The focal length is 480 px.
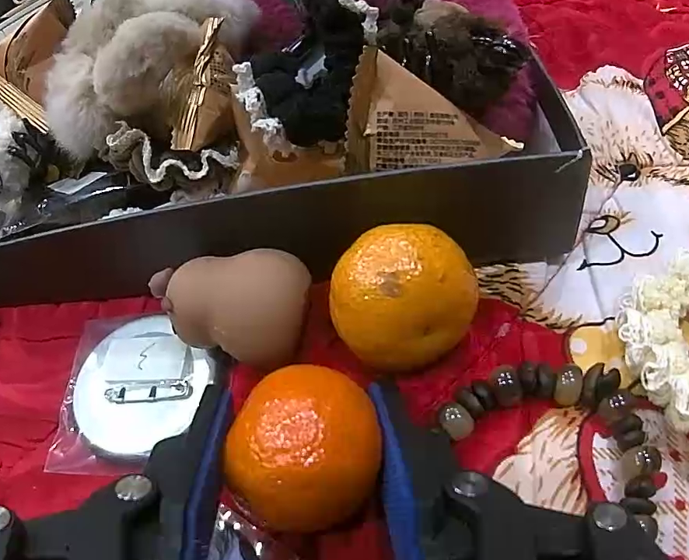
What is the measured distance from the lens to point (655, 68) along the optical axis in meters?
0.182

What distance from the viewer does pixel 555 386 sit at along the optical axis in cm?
11.1

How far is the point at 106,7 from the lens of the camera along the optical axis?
0.152 metres

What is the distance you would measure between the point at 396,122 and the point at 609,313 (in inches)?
3.26

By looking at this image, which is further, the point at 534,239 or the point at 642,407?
the point at 534,239

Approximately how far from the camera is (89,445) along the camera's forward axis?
13.2 cm

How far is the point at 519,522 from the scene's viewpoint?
0.068 meters

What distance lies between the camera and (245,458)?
0.093 m

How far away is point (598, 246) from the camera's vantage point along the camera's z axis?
14.1 cm

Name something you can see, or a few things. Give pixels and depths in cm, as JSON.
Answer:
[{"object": "brown packets", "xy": [417, 133], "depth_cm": 12.7}, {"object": "beige pear-shaped toy", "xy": [243, 308], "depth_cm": 12.3}]

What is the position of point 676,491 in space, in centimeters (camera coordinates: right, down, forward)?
(8.3, 5.1, 8.8)

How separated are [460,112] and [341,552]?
12.2 cm

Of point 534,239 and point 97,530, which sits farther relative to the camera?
point 534,239

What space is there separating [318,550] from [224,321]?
0.210 ft

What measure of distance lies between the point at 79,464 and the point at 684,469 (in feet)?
0.573

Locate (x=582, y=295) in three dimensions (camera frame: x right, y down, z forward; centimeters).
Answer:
(7.2, 0.5, 13.3)

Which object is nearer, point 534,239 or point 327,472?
point 327,472

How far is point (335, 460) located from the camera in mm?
90
